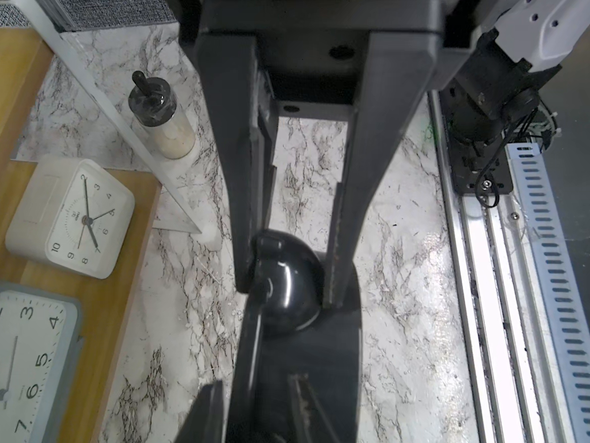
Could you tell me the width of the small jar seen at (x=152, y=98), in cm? 5.6 cm.
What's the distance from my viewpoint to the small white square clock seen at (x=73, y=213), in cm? 26.5 cm.
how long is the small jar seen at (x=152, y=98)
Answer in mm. 140 mm.
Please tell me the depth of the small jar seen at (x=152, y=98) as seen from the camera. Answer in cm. 45.1 cm.
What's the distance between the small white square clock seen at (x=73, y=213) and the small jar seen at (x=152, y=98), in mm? 231 mm.
